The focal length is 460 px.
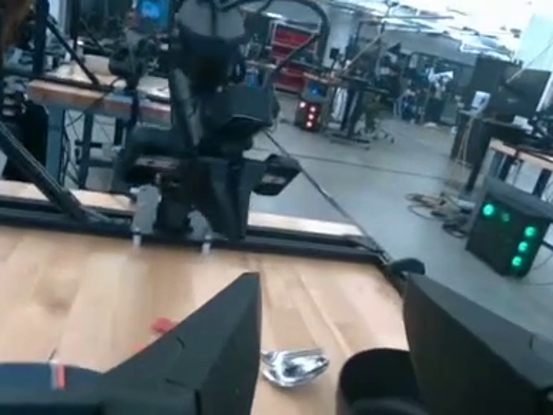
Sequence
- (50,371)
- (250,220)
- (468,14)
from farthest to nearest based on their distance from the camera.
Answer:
1. (468,14)
2. (250,220)
3. (50,371)

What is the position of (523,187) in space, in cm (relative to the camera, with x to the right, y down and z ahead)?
(194.7, -15.7, 357.8)

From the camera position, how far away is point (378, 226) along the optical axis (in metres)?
3.582

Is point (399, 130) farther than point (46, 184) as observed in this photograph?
Yes

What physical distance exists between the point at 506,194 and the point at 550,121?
81.1 cm

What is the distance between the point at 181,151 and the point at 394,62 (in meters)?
5.006

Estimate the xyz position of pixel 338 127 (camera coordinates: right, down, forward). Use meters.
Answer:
(0.708, -0.906, 5.256)

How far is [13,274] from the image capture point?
60.8cm

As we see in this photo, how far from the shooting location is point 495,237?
3.255m

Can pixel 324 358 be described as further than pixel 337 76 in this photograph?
No

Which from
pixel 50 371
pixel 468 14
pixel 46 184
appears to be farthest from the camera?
pixel 468 14

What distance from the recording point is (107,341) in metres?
0.510

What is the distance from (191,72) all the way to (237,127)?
0.071 metres

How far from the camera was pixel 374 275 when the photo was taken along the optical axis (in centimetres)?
78.9

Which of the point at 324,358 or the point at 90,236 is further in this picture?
the point at 90,236

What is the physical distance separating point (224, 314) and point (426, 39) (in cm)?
542.8

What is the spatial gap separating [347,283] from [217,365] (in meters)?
0.697

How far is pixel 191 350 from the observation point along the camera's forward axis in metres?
0.067

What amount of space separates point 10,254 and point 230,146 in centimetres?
40.1

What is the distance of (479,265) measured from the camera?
3.183 metres

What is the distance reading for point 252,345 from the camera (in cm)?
9.8

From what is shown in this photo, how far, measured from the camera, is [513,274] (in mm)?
3121

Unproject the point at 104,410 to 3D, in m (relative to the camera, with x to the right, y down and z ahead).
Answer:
(-0.013, 0.016, 0.036)
